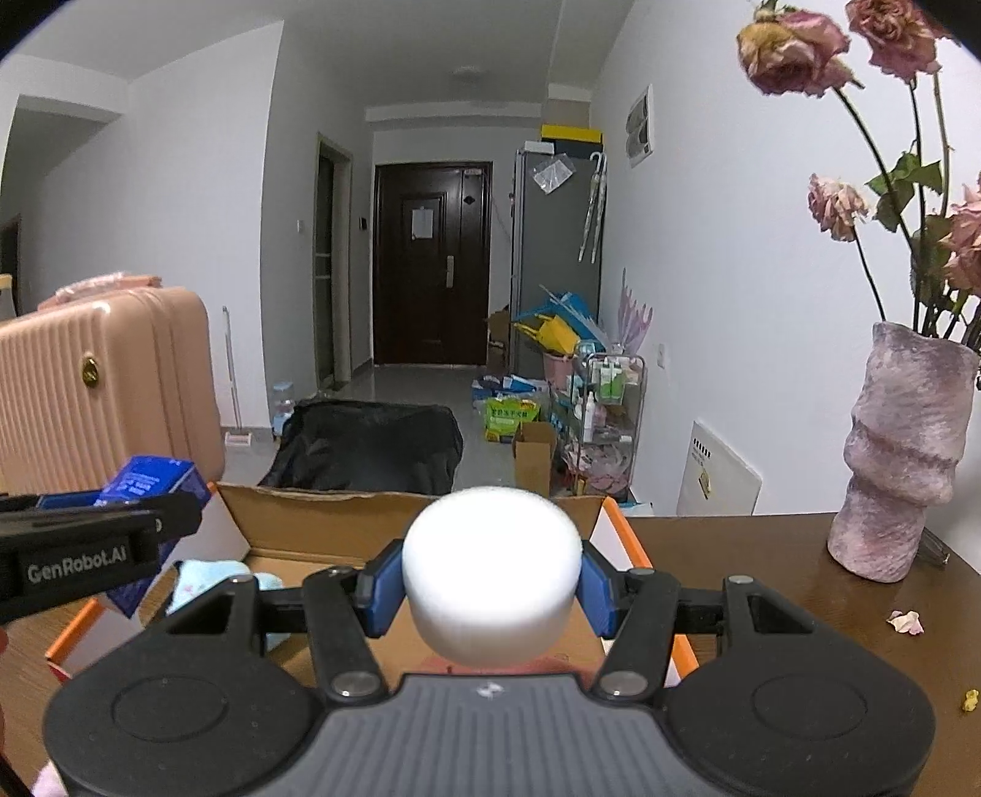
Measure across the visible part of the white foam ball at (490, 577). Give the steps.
Real size ≈ 4.6 cm
Opposite edges: (402, 572), (577, 582)
Size in the image = √((577 - 402)² + (582 - 572)²) = 175 px
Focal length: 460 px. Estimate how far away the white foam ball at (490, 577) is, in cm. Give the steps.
Depth = focal length × real size / size in the image = 460 × 4.6 / 175 = 12.1 cm
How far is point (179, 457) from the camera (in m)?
0.351
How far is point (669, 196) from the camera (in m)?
1.460
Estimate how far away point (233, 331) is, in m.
2.360
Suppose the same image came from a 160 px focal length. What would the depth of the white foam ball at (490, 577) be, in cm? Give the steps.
Depth = focal length × real size / size in the image = 160 × 4.6 / 175 = 4.2 cm
